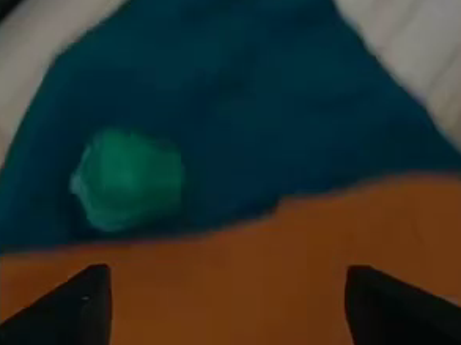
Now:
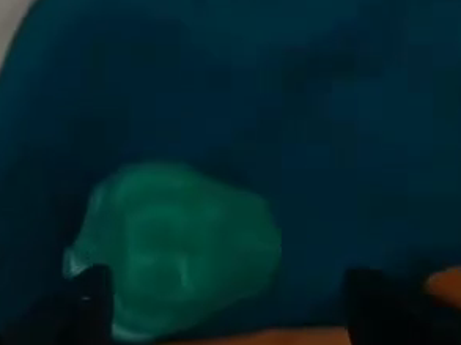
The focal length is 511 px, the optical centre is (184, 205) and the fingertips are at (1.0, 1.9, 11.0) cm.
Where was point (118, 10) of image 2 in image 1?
[99, 62]
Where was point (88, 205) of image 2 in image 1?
[82, 156]
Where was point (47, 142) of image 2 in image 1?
[62, 128]
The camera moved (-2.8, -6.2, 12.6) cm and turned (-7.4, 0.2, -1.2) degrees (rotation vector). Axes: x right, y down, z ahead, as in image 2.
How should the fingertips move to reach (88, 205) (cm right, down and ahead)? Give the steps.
Same point in image 1: (82, 156)
Lens distortion: small
With the camera's turn undone = (82, 156) rotated by (7.4, -0.2, 1.2) degrees = (80, 86)
Disparity in y = 86 - 205 = -119 px
Pixels from centre = 86 - 205 = -119 px
Depth = (focal length · move down - pixels from centre · move ahead) / disparity = (511 · (-6.2) - (-119) · 12.6) / (-119) = (-3168.2 - (-1499.4)) / (-119) = -1668.8 / (-119) = 14.0 cm
Right of the camera = (x - centre x) · depth / focal length = (88 - 184) · 14.0 / 511 = -2.6 cm
Down from the camera = (y - centre y) · depth / focal length = (205 - 205) · 14.0 / 511 = 0.0 cm
From the fingertips = (right, down, depth) - fingertips = (-2.6, 0.0, 14.0) - (1.0, 1.9, 11.0) = (-3.6, -1.9, 3.0) cm
Would the fingertips close on that exact spot? no
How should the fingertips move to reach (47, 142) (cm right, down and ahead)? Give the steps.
Same point in image 1: (62, 128)
Lens distortion: small
With the camera's turn undone = (62, 128) rotated by (7.4, -0.2, 1.2) degrees = (59, 56)
Disparity in y = 56 - 142 = -86 px
Pixels from centre = 56 - 205 = -149 px
Depth = (focal length · move down - pixels from centre · move ahead) / disparity = (511 · (-6.2) - (-149) · 12.6) / (-86) = (-3168.2 - (-1877.4)) / (-86) = -1290.8 / (-86) = 15.0 cm
Right of the camera = (x - centre x) · depth / focal length = (47 - 184) · 15.0 / 511 = -4.0 cm
Down from the camera = (y - centre y) · depth / focal length = (142 - 205) · 15.0 / 511 = -1.8 cm
From the fingertips = (right, down, depth) - fingertips = (-4.0, -1.8, 15.0) - (1.0, 1.9, 11.0) = (-5.0, -3.7, 4.0) cm
Would the fingertips close on that exact spot? no
